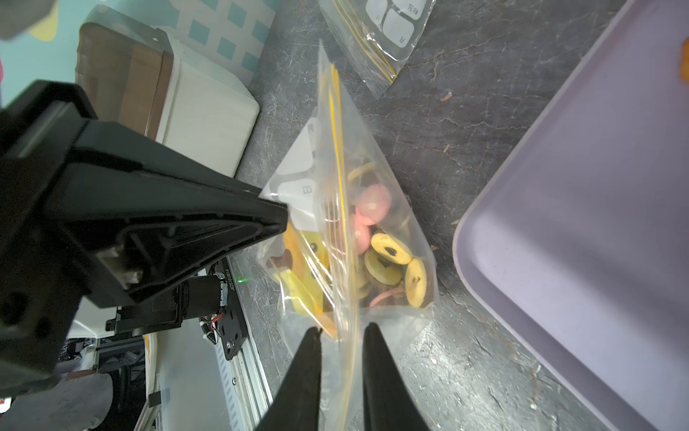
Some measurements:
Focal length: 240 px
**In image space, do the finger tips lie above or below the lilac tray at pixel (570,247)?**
Below

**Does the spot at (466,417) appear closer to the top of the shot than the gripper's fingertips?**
No

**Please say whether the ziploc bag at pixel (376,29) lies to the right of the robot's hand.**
Yes

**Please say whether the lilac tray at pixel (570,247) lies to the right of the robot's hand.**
Yes

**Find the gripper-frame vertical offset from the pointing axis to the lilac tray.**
0.010 metres up

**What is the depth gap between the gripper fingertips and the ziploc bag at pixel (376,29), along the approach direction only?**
0.205 metres

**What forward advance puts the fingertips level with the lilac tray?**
0.049 metres

